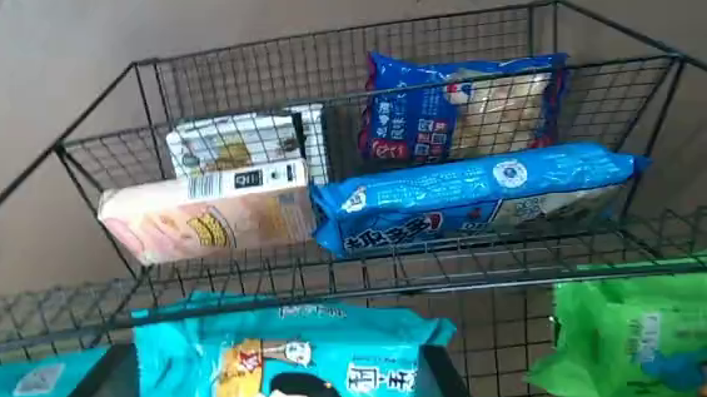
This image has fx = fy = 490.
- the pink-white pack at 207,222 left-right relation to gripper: Left.
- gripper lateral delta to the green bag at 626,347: 113 millimeters right.
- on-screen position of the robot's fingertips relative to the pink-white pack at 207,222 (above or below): Below.
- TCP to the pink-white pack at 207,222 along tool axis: 211 millimeters.
